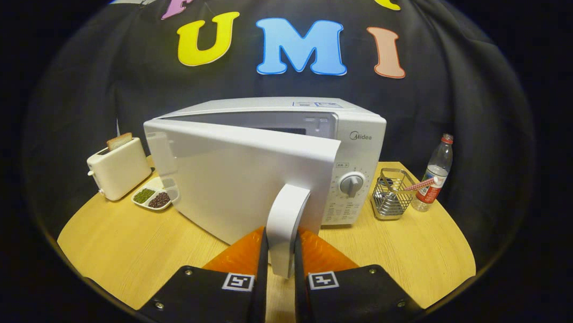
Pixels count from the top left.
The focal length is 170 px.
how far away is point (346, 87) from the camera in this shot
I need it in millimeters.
586
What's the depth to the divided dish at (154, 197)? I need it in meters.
0.379
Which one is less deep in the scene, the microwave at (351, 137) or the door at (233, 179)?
door
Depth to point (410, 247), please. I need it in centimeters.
23.4
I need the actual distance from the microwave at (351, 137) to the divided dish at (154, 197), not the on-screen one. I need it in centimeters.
50.5
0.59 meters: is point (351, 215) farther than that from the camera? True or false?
False.
